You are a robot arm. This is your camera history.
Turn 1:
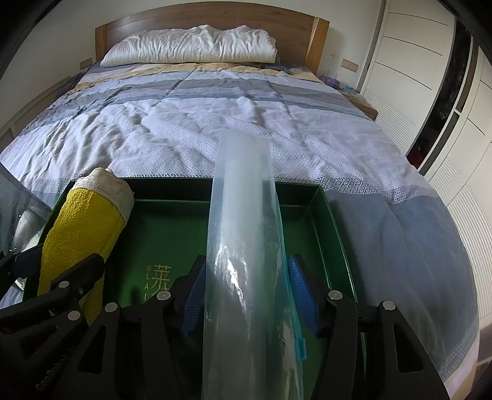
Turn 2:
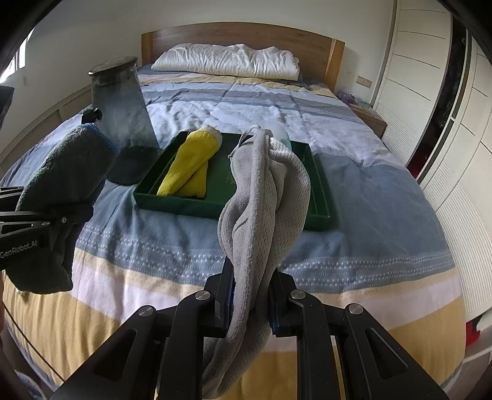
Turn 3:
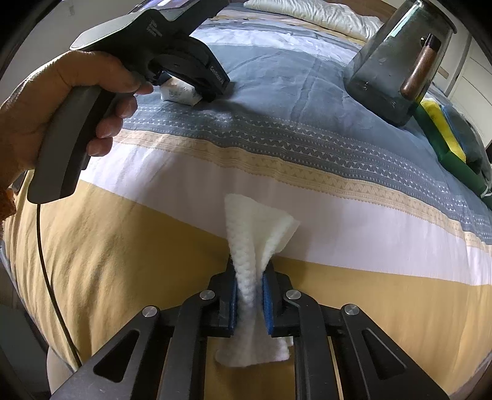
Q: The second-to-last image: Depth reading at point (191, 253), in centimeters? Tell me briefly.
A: Maybe 26.5cm.
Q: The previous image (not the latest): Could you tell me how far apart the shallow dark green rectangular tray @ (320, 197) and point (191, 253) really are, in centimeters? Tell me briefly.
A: Approximately 23.9cm.
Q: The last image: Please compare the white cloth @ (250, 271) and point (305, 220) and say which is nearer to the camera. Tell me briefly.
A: Closer: the white cloth @ (250, 271)
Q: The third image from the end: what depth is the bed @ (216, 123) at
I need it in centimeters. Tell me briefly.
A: 29.7cm, roughly.
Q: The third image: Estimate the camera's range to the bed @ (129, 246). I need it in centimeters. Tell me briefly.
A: About 12.6cm.
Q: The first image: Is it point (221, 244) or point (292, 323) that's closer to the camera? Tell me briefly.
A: Should be point (292, 323).
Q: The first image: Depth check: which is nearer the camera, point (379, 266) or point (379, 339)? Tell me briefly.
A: That's point (379, 339).
